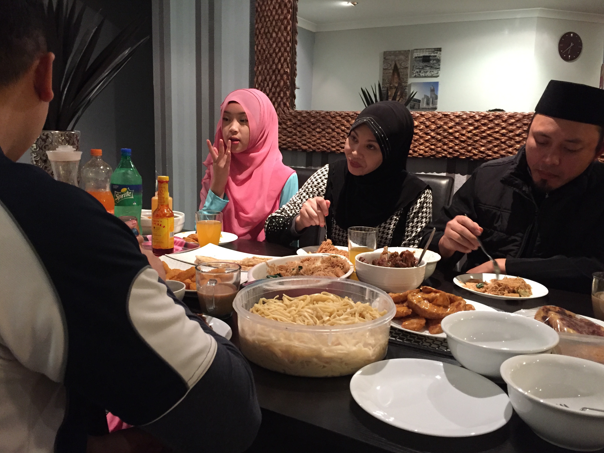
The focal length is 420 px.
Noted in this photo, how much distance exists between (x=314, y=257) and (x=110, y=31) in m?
3.08

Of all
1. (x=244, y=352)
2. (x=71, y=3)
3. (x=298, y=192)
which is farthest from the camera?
(x=71, y=3)

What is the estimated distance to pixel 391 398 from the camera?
673 millimetres

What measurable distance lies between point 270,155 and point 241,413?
2162 mm

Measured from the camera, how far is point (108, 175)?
1.76 metres

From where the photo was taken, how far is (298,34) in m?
2.91

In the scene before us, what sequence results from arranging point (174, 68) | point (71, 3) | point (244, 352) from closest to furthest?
point (244, 352), point (71, 3), point (174, 68)

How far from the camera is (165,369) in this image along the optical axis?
0.52 metres

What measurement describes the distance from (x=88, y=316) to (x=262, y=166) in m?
2.17

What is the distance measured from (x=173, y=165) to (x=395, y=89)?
80.1 inches

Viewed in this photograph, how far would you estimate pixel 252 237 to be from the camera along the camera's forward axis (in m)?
2.42

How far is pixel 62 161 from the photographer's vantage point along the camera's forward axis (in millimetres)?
1522

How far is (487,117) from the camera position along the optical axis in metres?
2.34

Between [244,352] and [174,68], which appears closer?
[244,352]

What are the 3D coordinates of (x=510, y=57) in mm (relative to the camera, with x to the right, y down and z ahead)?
(1236, -1002, 2463)

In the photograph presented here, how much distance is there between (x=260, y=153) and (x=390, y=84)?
957mm

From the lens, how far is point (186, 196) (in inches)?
146

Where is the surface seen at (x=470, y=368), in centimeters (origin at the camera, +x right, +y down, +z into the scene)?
(30, 25, 74)

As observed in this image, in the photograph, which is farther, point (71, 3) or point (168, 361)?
point (71, 3)

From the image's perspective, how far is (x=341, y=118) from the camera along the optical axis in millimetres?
2765

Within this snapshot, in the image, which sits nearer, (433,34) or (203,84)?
(433,34)

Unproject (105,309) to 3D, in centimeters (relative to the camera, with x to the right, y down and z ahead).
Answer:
(-23, 10, 48)

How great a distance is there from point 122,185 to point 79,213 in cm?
130
